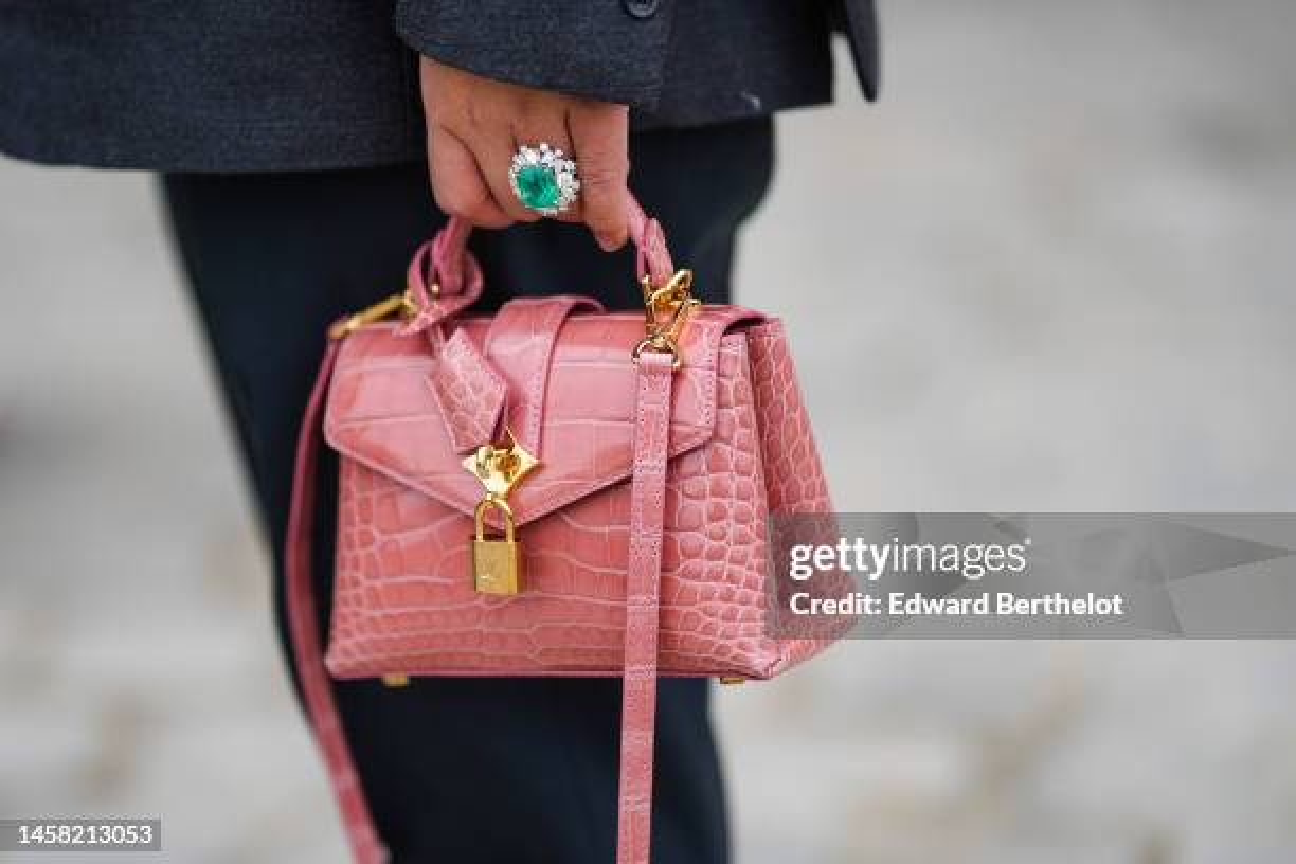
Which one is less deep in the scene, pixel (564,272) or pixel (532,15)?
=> pixel (532,15)
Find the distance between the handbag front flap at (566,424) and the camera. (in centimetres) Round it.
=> 94
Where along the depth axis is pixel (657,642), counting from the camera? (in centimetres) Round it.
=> 93
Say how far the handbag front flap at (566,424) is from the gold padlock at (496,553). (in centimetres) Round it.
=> 5
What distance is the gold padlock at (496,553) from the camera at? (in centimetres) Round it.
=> 94
